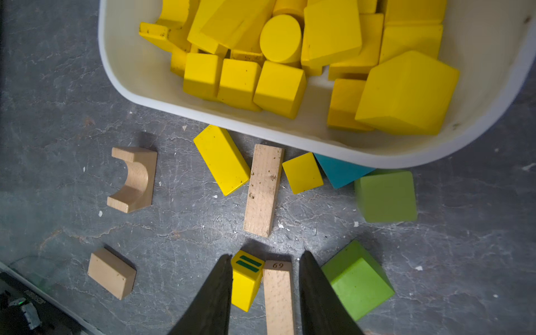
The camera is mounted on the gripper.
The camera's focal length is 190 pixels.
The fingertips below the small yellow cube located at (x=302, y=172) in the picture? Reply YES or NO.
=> YES
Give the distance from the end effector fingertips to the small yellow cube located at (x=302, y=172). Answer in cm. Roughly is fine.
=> 7
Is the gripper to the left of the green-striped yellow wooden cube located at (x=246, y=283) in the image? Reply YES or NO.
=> NO
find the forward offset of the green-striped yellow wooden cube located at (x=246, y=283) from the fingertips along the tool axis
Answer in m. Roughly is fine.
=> 0.04
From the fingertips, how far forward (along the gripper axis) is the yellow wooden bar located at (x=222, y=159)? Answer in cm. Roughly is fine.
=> 9
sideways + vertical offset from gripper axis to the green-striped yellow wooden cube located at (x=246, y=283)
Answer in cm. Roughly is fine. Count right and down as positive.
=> (-1, 7)
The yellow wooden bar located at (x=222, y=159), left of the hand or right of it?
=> left
